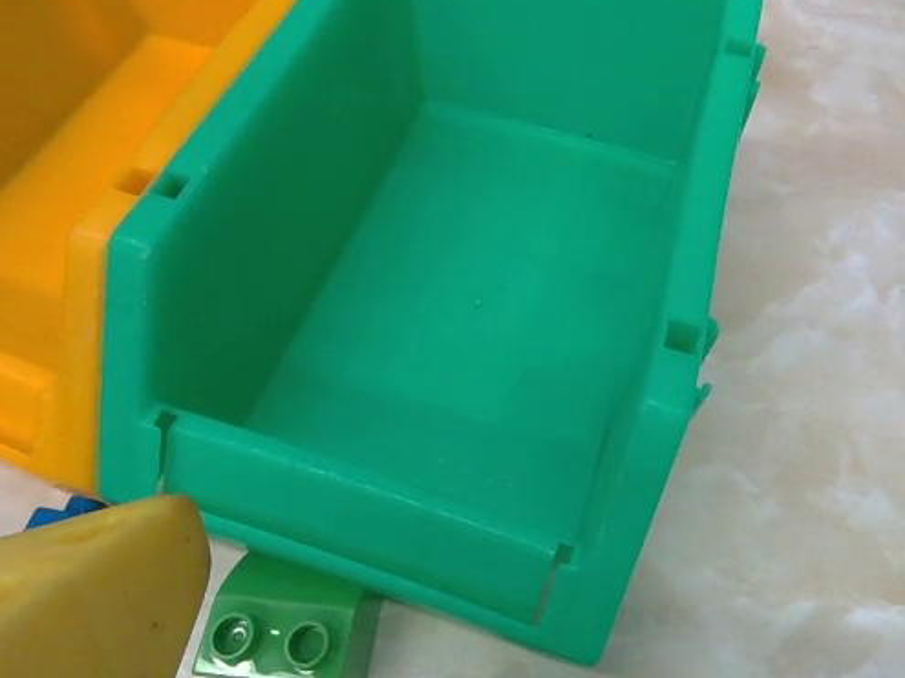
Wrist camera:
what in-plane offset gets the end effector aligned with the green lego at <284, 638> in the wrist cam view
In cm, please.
That's 5.9 centimetres left and 6.8 centimetres down.
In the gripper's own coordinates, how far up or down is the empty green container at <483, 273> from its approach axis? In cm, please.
Move 3.4 centimetres down.
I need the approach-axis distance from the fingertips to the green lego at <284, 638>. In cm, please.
Estimated 3.5 centimetres.
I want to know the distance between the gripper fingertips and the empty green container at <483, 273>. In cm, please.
About 14.8 centimetres.
